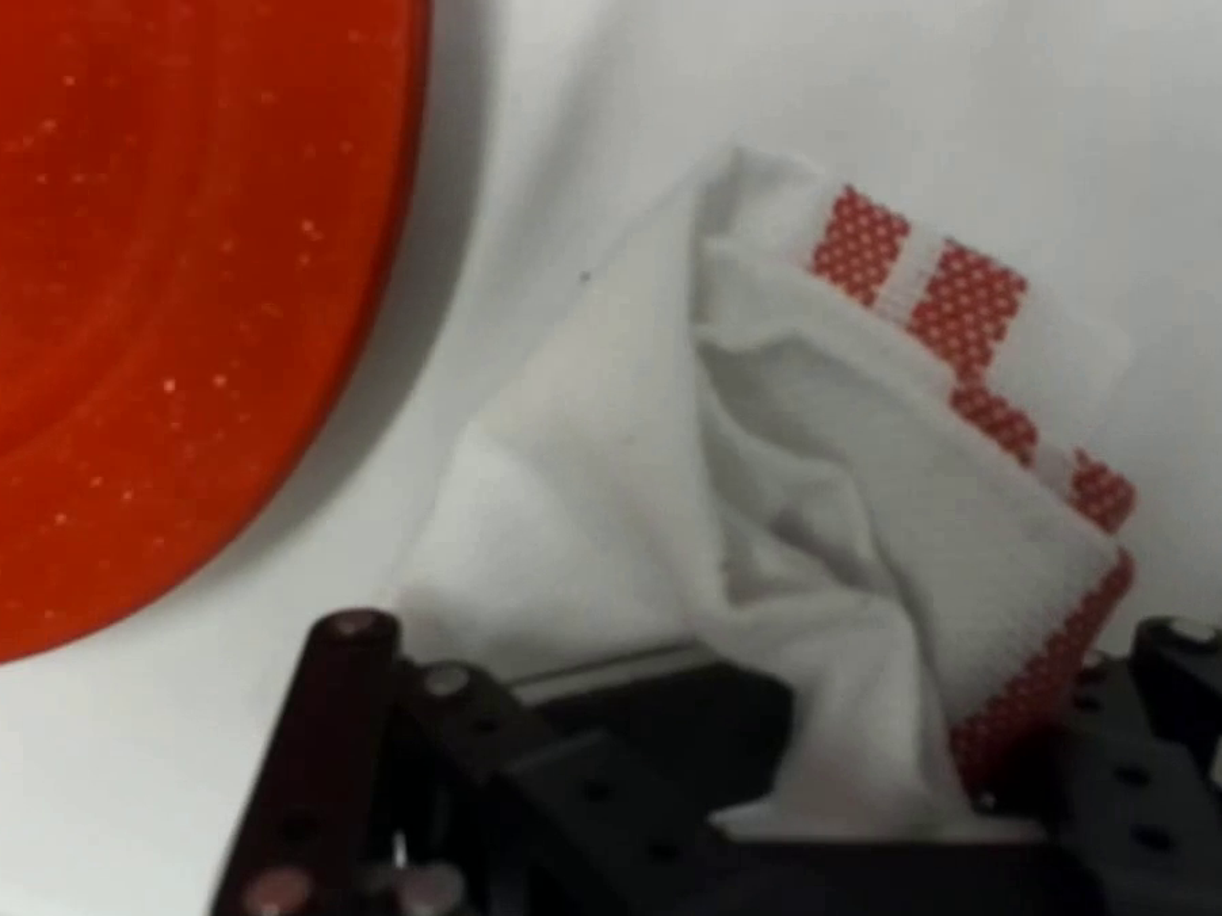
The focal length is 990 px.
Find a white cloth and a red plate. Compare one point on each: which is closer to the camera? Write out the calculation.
White cloth: at (755, 483), depth ≈ 13.1 cm
Red plate: at (50, 201), depth ≈ 17.3 cm
Depths: 13.1 < 17.3
Closer to the camera: white cloth
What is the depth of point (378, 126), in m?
0.145
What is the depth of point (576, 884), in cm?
8.8
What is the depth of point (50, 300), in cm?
17.9
